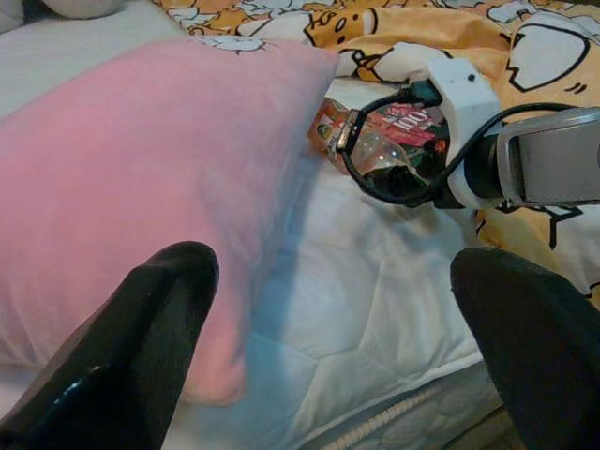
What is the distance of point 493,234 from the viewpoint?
0.34 meters

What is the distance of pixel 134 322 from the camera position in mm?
63

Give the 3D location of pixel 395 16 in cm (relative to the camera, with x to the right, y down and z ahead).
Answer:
(14.6, -33.5, 60.6)

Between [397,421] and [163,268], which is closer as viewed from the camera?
[163,268]

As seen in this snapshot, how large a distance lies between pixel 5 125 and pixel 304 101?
0.731 feet

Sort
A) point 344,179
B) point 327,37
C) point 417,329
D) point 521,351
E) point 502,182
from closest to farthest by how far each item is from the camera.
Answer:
point 521,351
point 502,182
point 417,329
point 344,179
point 327,37

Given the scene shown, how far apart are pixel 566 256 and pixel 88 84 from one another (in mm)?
420

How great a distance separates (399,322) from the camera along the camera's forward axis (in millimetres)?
317

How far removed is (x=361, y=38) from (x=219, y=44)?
0.32 meters

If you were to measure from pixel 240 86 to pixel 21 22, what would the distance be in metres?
0.91

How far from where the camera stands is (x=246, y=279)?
0.665ft

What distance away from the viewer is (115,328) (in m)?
0.06

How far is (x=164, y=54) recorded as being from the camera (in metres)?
0.29

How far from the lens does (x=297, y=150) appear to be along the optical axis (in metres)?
0.33

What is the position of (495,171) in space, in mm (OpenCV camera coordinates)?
(128, -36, 253)

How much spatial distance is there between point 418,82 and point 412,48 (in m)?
0.31

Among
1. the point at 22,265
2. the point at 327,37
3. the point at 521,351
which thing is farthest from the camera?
the point at 327,37

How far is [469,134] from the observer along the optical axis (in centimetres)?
26.9

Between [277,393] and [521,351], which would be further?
[277,393]

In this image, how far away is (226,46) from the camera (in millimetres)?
338

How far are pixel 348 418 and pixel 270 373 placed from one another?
0.263 feet

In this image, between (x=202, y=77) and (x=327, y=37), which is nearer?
(x=202, y=77)

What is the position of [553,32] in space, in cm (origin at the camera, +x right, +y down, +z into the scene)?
(32.0, -24.8, 48.3)
